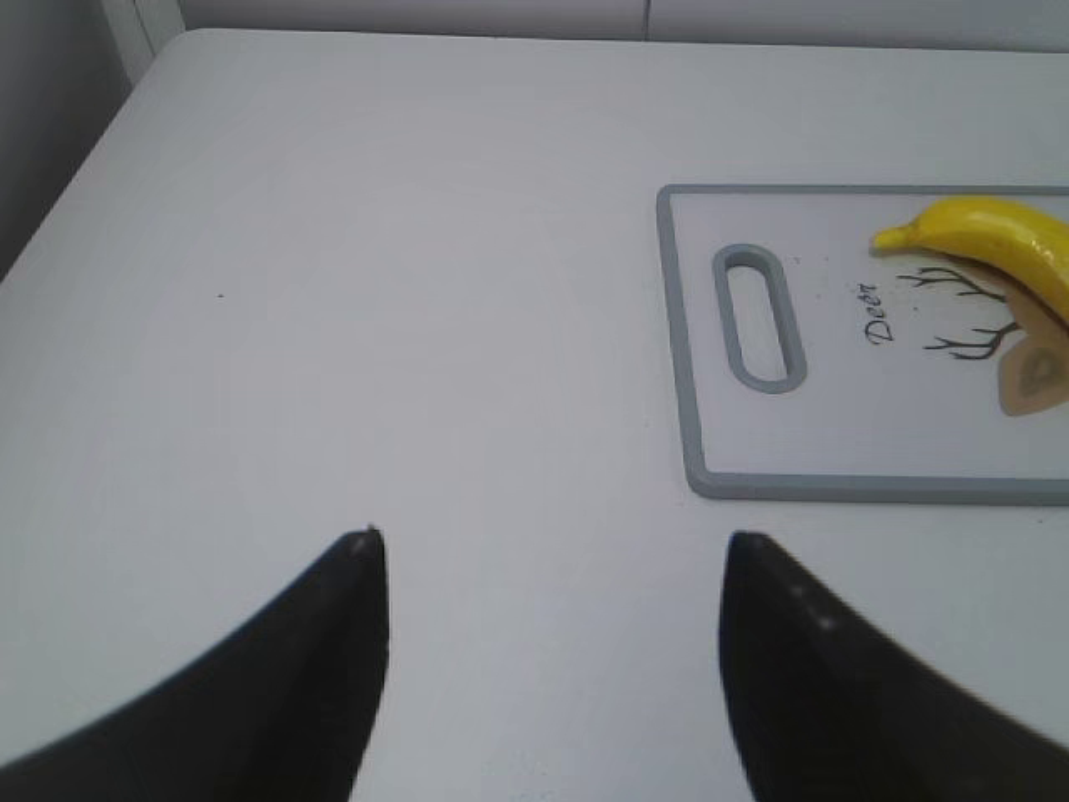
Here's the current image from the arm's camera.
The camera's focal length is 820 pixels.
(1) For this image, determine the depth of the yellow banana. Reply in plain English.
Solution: That's 44.5 centimeters.
